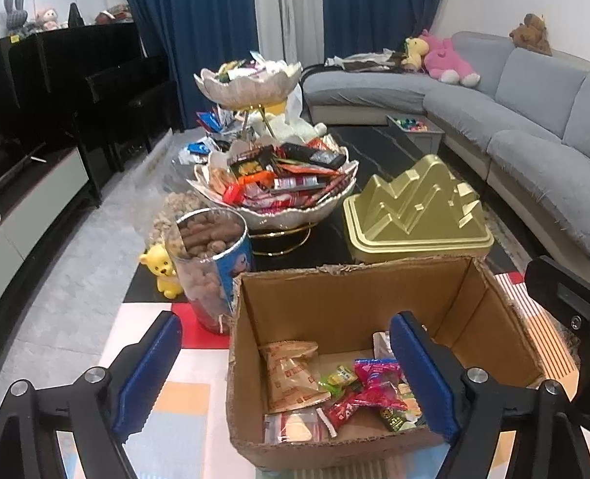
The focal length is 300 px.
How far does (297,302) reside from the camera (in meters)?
0.276

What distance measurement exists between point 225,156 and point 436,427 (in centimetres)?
56.7

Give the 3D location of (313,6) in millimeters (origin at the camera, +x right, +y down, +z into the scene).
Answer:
(167, -1907, 1901)

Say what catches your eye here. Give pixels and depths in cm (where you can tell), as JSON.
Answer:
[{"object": "gold mountain-shaped tin", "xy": [415, 215], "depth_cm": 34.0}, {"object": "open cardboard box", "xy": [289, 292], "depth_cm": 26.8}, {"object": "grey sofa", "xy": [557, 137]}, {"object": "two-tier shell-shaped bowl stand", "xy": [274, 190], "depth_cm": 43.5}]

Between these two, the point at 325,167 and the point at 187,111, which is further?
the point at 187,111

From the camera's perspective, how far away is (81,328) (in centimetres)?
83.0

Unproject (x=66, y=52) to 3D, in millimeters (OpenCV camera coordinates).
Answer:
(-1320, -1083, 1094)

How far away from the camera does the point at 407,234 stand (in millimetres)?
343

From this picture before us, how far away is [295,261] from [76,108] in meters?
1.493

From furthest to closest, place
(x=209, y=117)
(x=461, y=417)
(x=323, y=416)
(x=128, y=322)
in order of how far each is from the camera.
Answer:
(x=209, y=117) → (x=128, y=322) → (x=323, y=416) → (x=461, y=417)

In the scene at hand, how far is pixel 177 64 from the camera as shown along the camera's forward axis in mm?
2035

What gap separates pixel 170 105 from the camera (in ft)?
6.813

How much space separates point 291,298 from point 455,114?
1481 millimetres

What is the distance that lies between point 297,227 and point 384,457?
32.5cm

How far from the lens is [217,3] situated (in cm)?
175.3

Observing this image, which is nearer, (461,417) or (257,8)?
(461,417)

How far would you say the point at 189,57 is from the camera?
200.6 centimetres

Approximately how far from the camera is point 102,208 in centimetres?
145.5
